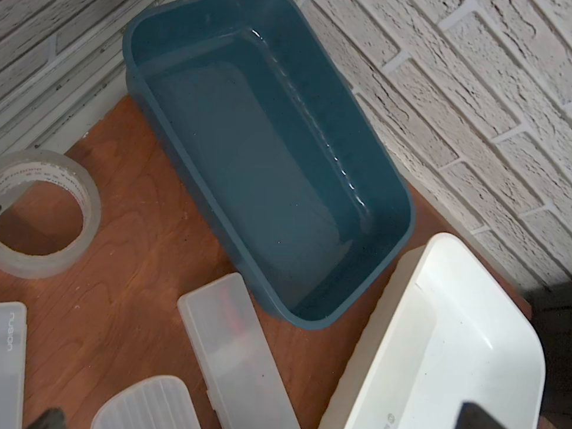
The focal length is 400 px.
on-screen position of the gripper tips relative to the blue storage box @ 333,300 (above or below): Below.
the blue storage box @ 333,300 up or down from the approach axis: Down.
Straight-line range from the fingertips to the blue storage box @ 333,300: 345 millimetres.
